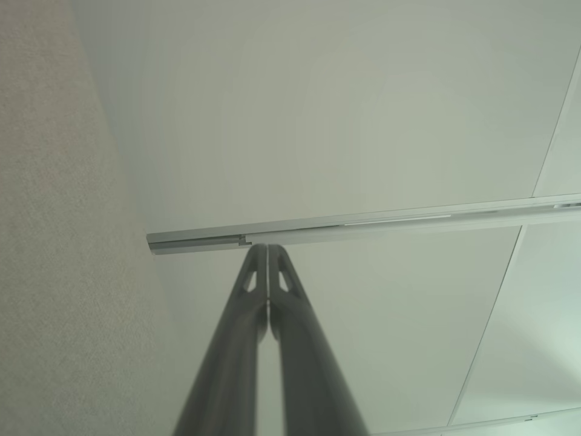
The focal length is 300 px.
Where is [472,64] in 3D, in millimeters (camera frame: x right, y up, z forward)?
(384, 325, 650)

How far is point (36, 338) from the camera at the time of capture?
0.17 metres

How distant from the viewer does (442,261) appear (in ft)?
2.83

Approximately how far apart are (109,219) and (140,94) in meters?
0.40

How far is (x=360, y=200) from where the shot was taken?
0.75 metres

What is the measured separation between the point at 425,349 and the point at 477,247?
0.40m

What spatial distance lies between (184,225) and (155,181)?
124 mm

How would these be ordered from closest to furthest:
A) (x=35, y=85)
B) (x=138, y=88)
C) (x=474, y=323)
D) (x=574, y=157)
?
(x=35, y=85), (x=138, y=88), (x=574, y=157), (x=474, y=323)

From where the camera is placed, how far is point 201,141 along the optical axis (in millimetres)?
629

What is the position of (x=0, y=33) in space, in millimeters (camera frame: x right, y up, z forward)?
(-188, 121, 175)

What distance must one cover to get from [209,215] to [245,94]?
0.28 m

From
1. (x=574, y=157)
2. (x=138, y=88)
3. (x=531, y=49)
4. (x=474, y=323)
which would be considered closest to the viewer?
(x=138, y=88)

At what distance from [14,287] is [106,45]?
1.796 ft

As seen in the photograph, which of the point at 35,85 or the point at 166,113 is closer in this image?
the point at 35,85

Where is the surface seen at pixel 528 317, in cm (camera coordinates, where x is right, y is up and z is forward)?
(80.8, -33.7, 101.5)

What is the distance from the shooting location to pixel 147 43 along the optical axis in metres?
0.54

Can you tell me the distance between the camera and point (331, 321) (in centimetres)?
89.3

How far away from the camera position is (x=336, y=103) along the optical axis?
2.107ft

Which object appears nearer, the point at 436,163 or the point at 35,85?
the point at 35,85

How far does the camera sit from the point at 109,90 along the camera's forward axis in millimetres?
559

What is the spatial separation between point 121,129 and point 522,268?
115.6 cm

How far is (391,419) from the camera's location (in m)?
1.15

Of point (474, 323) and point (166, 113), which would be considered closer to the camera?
point (166, 113)
